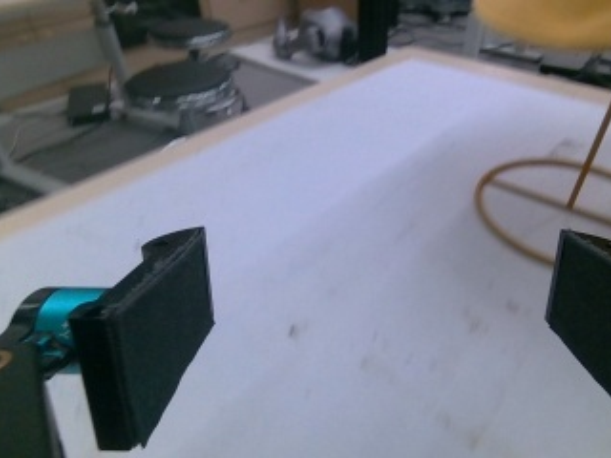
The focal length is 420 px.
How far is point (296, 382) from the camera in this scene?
239 millimetres

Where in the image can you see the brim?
(602, 20)

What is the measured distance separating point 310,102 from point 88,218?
0.300 metres

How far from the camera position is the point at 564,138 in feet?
1.423

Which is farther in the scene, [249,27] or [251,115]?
[249,27]

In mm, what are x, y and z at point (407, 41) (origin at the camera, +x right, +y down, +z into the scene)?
(737, -1353, 2922)

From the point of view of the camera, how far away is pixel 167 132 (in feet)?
6.282

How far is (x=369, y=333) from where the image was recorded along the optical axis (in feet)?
0.856

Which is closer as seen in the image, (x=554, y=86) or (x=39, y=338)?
(x=39, y=338)

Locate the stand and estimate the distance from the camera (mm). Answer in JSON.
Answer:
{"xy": [581, 205], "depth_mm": 344}

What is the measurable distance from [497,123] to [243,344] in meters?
0.390

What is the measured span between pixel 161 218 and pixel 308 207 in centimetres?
12.7

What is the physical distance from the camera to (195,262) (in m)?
0.089

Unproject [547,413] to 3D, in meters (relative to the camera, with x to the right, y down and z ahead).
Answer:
(0.130, 0.099, 0.212)

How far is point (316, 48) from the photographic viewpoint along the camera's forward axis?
7.729 feet

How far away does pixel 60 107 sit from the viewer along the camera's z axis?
2.211m

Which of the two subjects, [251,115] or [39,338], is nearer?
[39,338]

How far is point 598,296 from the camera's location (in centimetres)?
7.5

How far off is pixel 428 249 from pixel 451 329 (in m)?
0.075
